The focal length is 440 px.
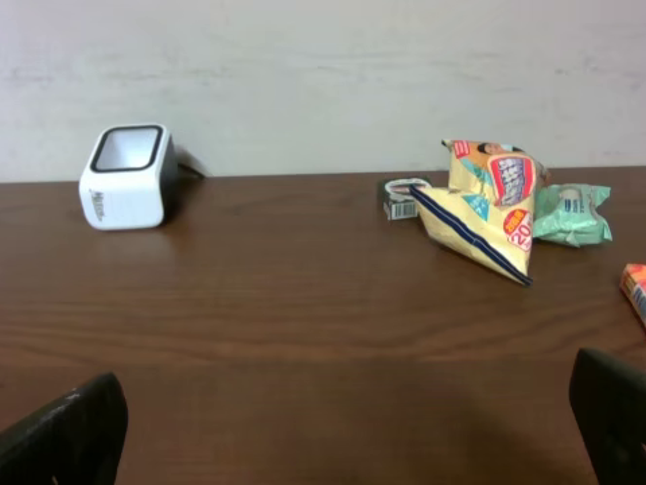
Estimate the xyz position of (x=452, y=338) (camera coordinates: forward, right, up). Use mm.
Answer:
(334, 100, -74)

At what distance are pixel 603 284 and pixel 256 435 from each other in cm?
31.8

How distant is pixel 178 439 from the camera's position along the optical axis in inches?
10.78

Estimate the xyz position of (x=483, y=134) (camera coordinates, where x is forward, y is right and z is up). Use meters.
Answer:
(0.578, 0.216, 0.145)

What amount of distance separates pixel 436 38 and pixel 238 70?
0.807 ft

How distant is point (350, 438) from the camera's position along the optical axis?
0.268 meters

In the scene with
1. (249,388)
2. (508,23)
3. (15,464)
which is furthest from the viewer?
(508,23)

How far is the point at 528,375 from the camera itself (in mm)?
299

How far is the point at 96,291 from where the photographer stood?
40.9 cm

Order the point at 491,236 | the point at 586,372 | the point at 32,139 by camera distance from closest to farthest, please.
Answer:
the point at 586,372
the point at 491,236
the point at 32,139

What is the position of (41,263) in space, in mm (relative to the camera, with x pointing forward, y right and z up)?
(454, -289, -21)

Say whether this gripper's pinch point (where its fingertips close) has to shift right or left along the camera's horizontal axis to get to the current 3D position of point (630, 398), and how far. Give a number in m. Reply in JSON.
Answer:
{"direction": "right", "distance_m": 0.051}

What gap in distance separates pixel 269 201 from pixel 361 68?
20.1 centimetres

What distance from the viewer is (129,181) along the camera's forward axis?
0.475 m

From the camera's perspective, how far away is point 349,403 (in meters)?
0.289

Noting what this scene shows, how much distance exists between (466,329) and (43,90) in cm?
59.0

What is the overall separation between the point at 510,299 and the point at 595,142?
1.146ft

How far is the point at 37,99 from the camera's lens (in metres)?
0.576

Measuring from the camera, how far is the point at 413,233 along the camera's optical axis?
0.468 m

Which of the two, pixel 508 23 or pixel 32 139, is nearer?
pixel 508 23

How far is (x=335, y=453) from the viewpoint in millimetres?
260

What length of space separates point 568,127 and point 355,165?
11.33 inches

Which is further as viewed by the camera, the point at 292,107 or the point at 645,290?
the point at 292,107

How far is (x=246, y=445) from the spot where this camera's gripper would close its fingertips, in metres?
0.201

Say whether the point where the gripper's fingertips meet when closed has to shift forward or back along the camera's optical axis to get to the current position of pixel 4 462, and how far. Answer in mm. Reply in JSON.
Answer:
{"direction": "back", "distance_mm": 32}

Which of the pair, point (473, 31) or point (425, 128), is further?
point (425, 128)

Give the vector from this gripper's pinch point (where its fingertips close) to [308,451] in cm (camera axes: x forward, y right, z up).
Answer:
(16.7, -1.1, -9.1)
